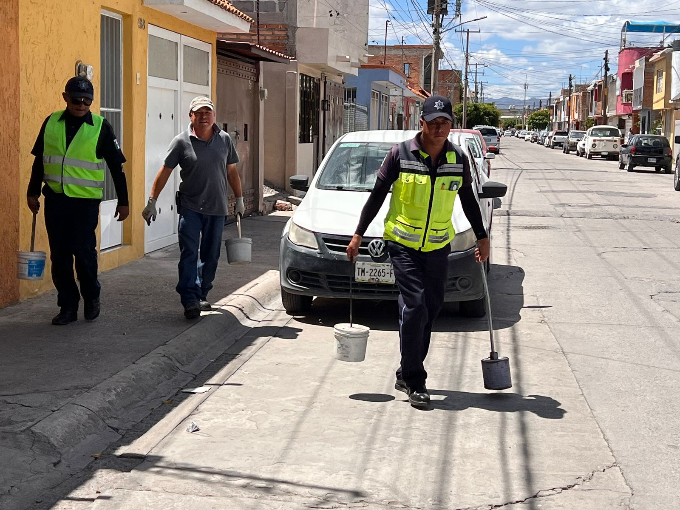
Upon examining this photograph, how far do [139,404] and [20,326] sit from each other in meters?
2.05

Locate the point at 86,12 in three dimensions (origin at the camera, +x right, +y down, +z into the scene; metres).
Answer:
(-2.66, -2.55, 9.65)

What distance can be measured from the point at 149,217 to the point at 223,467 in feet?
11.1

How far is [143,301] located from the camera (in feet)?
28.3

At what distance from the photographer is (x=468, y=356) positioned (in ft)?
23.7

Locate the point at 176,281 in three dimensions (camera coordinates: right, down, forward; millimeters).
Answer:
(-1748, 279, 9820)

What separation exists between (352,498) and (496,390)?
214cm

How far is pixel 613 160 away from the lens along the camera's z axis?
5309 centimetres

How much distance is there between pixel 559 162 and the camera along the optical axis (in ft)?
158

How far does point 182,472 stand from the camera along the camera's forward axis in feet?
15.1

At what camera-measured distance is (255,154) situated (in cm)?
1844

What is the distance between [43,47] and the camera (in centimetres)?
872

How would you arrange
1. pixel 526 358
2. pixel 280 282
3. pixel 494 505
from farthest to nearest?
pixel 280 282 > pixel 526 358 > pixel 494 505

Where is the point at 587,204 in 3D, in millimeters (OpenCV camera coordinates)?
(5865, -1205, 21844)

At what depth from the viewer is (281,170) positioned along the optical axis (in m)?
21.9

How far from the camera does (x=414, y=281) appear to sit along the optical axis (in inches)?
228

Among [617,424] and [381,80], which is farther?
[381,80]

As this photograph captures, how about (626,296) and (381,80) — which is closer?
(626,296)

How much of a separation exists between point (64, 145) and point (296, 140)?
48.5ft

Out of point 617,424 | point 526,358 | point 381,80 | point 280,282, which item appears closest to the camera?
point 617,424

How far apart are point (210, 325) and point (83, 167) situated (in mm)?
1655

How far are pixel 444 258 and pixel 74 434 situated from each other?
2473 mm

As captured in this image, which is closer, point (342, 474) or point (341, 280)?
point (342, 474)
